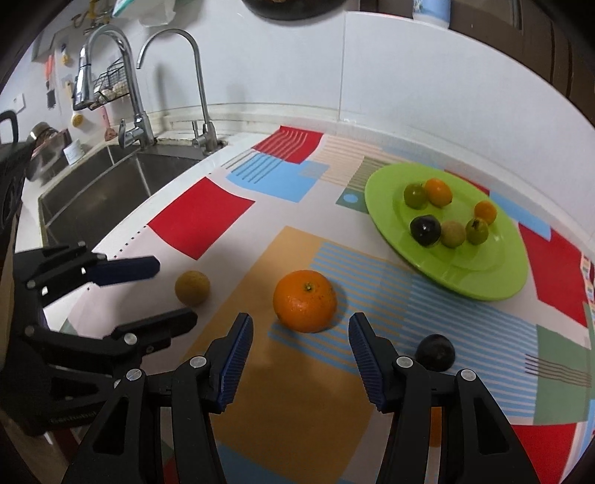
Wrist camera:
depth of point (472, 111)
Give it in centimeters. Around 21.2 cm
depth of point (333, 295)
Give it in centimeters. Around 14.0 cm
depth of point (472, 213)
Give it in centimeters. Around 23.2 cm
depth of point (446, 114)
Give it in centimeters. Around 24.0 cm
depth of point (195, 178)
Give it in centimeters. Around 29.1 cm
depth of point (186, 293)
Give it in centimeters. Around 14.8 cm
